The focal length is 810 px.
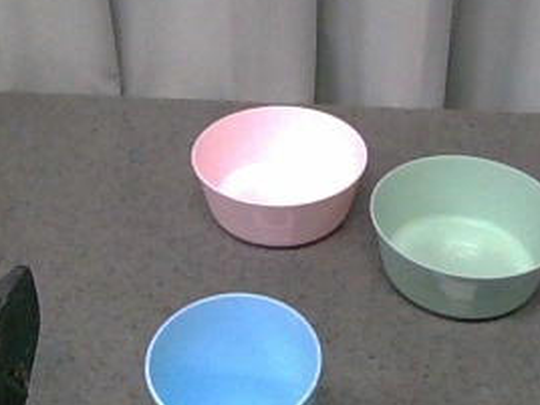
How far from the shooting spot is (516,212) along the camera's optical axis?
0.525m

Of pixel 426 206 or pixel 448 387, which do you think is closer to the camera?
pixel 448 387

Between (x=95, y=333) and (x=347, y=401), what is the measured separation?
5.96 inches

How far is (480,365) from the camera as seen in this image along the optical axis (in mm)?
456

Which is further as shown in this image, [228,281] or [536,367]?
[228,281]

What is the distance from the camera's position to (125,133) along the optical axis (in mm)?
652

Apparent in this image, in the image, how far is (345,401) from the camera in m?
0.440

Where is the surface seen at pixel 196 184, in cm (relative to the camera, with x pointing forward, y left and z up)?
(59.5, 5.4, 1.4)

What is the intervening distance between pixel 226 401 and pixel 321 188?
203 millimetres

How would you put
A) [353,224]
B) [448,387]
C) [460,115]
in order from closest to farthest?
[448,387], [353,224], [460,115]

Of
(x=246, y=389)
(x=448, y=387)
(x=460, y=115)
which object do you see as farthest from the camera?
(x=460, y=115)

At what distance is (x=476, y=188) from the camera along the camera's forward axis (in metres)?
0.539

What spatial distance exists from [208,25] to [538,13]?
0.273 metres

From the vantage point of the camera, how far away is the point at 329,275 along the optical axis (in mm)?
517

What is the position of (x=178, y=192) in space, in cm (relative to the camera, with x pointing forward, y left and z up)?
(58.7, 6.6, 0.8)

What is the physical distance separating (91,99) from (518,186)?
36.8 centimetres

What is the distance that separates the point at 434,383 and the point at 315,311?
0.272ft

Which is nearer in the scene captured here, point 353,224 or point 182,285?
point 182,285

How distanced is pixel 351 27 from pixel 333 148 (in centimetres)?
14.3

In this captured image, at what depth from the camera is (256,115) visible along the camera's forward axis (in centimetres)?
59.1

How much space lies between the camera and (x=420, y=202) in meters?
0.541

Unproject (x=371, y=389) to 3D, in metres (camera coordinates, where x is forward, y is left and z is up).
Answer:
(0.445, -0.055, -0.100)

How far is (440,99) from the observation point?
2.270 ft
